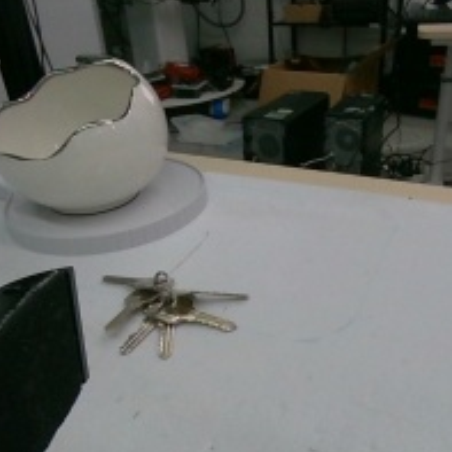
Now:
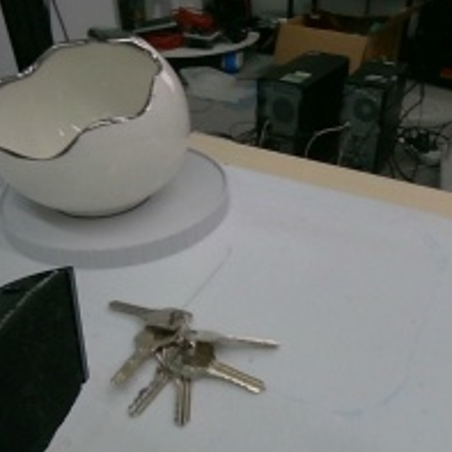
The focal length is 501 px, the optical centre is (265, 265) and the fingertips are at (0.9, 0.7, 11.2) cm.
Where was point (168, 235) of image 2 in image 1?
[153, 221]
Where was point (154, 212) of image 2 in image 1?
[141, 206]
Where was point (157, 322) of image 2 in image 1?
[143, 285]
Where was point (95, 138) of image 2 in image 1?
[84, 139]
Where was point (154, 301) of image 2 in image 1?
[141, 272]
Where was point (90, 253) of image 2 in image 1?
[85, 240]
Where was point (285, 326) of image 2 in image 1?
[254, 283]
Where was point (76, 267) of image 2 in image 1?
[75, 262]
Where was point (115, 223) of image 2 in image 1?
[106, 217]
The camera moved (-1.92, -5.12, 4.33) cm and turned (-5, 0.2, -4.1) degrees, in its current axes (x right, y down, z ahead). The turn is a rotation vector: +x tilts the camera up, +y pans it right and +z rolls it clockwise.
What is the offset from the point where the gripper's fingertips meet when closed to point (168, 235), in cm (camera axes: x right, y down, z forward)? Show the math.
In image 1: (153, 221)
Lens distortion: small
Without the rotation = (153, 221) rotated by (5, -0.2, 4.1) degrees = (155, 168)
Parallax in y = 168 − 235 = -67 px
Pixels from centre = 168 − 265 = -97 px
Depth = (focal length × move down − pixels from centre × move ahead) / parallax = (501 × (-5.12) − (-97) × 4.33) / (-67) = (-2565.12 − (-420.01)) / (-67) = -2145.11 / (-67) = 32.0 cm
Right of the camera = (x − centre x) × depth / focal length = (168 − 265) × 32.0 / 501 = -6.2 cm
Down from the camera = (y − centre y) × depth / focal length = (235 − 265) × 32.0 / 501 = -1.9 cm
From the fingertips = (right, down, depth) − fingertips = (-6.2, -1.9, 32.0) − (0.9, 0.7, 11.2) = (-7.1, -2.6, 20.8) cm
Between the fingers? no
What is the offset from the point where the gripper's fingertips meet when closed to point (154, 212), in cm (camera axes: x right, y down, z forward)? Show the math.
In image 1: (141, 206)
Lens distortion: small
Without the rotation = (141, 206) rotated by (5, -0.2, 4.1) degrees = (143, 152)
Parallax in y = 152 − 212 = -60 px
Pixels from centre = 152 − 265 = -113 px
Depth = (focal length × move down − pixels from centre × move ahead) / parallax = (501 × (-5.12) − (-113) × 4.33) / (-60) = (-2565.12 − (-489.29)) / (-60) = -2075.83 / (-60) = 34.6 cm
Right of the camera = (x − centre x) × depth / focal length = (154 − 265) × 34.6 / 501 = -7.7 cm
Down from the camera = (y − centre y) × depth / focal length = (212 − 265) × 34.6 / 501 = -3.7 cm
From the fingertips = (right, down, depth) − fingertips = (-7.7, -3.7, 34.6) − (0.9, 0.7, 11.2) = (-8.6, -4.4, 23.4) cm
Between the fingers? no
